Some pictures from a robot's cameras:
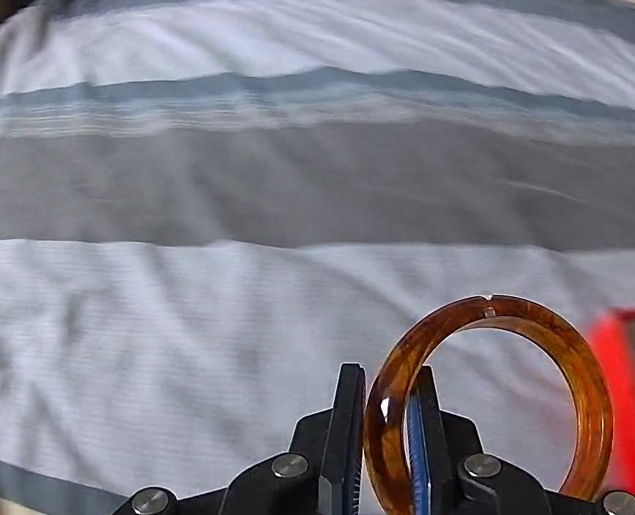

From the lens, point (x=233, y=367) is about 256 millimetres away.
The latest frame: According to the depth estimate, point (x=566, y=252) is 305 millimetres from the camera.
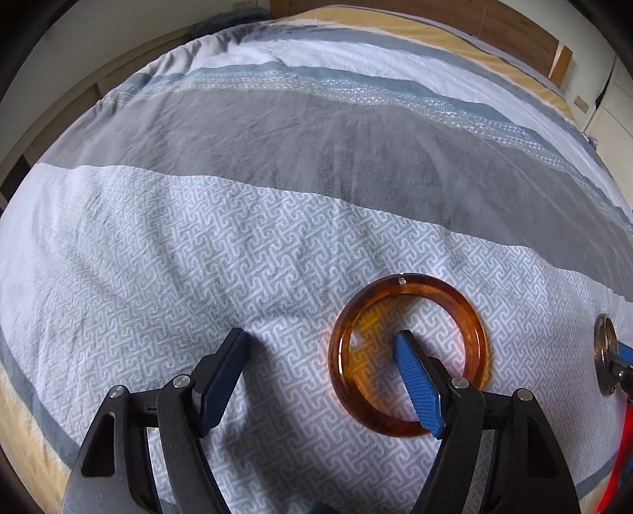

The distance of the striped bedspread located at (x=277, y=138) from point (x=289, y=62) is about 238 millimetres.
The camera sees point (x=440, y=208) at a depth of 131 millimetres.
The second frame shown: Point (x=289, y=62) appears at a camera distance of 260 millimetres.
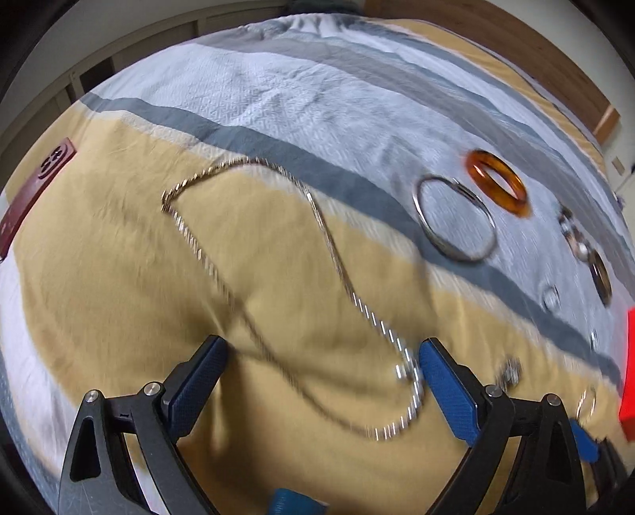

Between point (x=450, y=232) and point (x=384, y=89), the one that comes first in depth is point (x=450, y=232).
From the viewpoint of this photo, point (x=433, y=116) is 207 millimetres away.
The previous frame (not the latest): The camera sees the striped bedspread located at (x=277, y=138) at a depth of 153 millimetres.
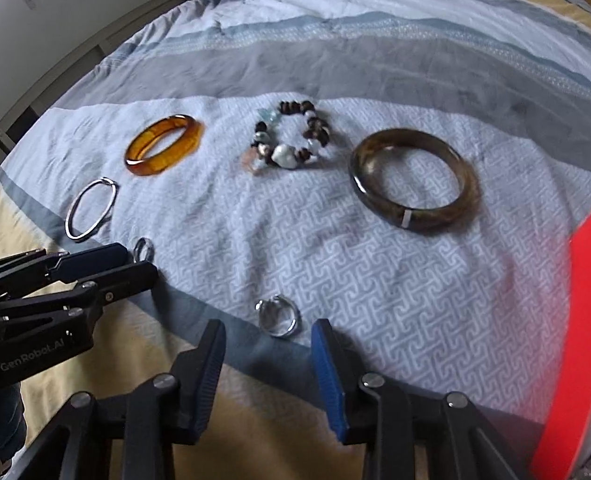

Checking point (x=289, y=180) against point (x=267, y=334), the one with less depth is point (x=267, y=334).
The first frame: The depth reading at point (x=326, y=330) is 270 millimetres.
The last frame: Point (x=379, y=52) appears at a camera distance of 242 millimetres.
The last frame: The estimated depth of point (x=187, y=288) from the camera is 148 millimetres.
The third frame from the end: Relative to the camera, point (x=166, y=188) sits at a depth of 125 millimetres.
